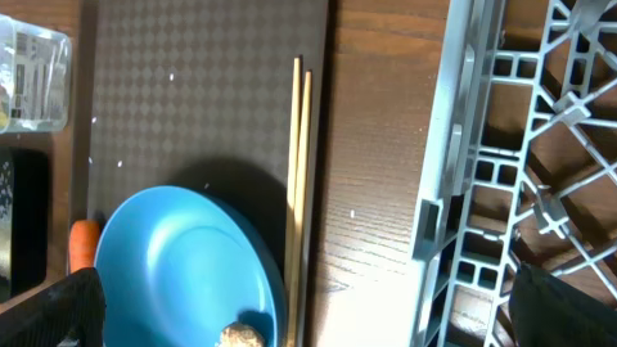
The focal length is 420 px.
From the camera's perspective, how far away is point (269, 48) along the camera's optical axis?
13.68 inches

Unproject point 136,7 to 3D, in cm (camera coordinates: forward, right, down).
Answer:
(41.7, -17.6, -17.1)

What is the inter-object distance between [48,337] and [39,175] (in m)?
0.502

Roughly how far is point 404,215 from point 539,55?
137 millimetres

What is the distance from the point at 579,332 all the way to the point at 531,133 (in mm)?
199

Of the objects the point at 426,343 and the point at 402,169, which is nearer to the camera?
the point at 426,343

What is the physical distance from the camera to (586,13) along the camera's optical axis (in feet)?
0.642

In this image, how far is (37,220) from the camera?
49.5cm

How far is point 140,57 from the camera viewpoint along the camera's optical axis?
0.418 m

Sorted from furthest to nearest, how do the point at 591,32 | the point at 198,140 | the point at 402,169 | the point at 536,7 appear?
the point at 198,140 > the point at 402,169 > the point at 536,7 > the point at 591,32

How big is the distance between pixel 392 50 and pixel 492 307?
0.187 metres

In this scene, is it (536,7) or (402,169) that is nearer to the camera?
(536,7)

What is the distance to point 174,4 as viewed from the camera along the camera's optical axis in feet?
1.292

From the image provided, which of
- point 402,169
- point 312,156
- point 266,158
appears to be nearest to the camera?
point 402,169

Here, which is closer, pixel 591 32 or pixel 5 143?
pixel 591 32

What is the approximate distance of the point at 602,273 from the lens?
23.1 cm

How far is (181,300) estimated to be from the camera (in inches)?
15.97

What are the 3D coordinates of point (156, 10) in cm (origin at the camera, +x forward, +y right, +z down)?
(40.5, -15.1, -16.2)

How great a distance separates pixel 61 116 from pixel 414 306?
1.454 feet

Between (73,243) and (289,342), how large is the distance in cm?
26.0

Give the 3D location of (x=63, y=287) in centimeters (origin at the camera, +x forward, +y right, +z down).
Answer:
(8.1, -4.7, 2.2)

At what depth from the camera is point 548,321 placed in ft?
0.285

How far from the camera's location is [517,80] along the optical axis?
252 millimetres
